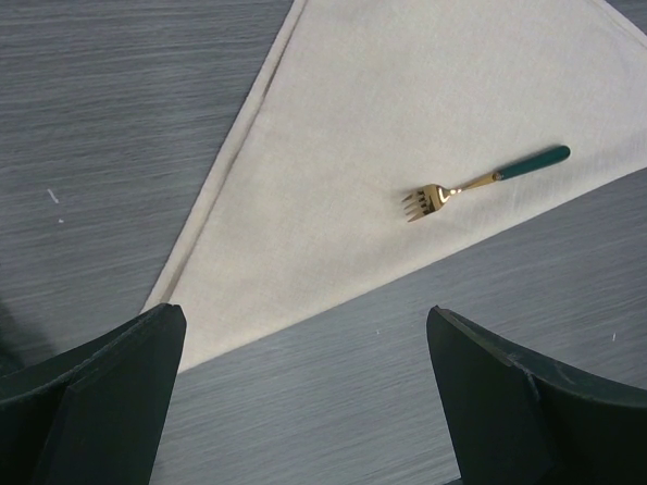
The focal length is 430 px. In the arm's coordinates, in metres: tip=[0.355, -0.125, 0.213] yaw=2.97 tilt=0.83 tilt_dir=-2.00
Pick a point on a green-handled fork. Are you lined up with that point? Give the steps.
Green-handled fork: pixel (425, 200)
Spot straight below the gripper: (239, 266)
Error right in the image: about 0.162 m
Error up in the image: about 0.054 m
Image right, in the arm's axes = (cos(yaw), sin(yaw)) = (cos(2.97), sin(2.97)) = (-0.985, 0.171)
Image up, in the arm's axes = (-sin(yaw), cos(yaw)) = (-0.171, -0.985)
Move = error right * image right + error up * image up = 0.162 * (-0.985, 0.171) + 0.054 * (-0.171, -0.985) = (-0.169, -0.025) m
New position = tip + move = (0.355, -0.125) + (-0.169, -0.025) = (0.186, -0.150) m
Length of the move = sqrt((-0.169)^2 + (-0.025)^2) = 0.171 m
Lined up (within 0.02 m)? 0.171 >= 0.02, so no
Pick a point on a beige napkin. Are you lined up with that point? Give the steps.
Beige napkin: pixel (380, 98)
Spot straight below the gripper: (239, 266)
Error right in the image: about 0.116 m
Error up in the image: about 0.138 m
Image right, in the arm's axes = (cos(yaw), sin(yaw)) = (cos(2.97), sin(2.97)) = (-0.985, 0.171)
Image up, in the arm's axes = (-sin(yaw), cos(yaw)) = (-0.171, -0.985)
Move = error right * image right + error up * image up = 0.116 * (-0.985, 0.171) + 0.138 * (-0.171, -0.985) = (-0.138, -0.116) m
New position = tip + move = (0.355, -0.125) + (-0.138, -0.116) = (0.217, -0.241) m
Length of the move = sqrt((-0.138)^2 + (-0.116)^2) = 0.180 m
Lined up (within 0.02 m)? 0.180 >= 0.02, so no
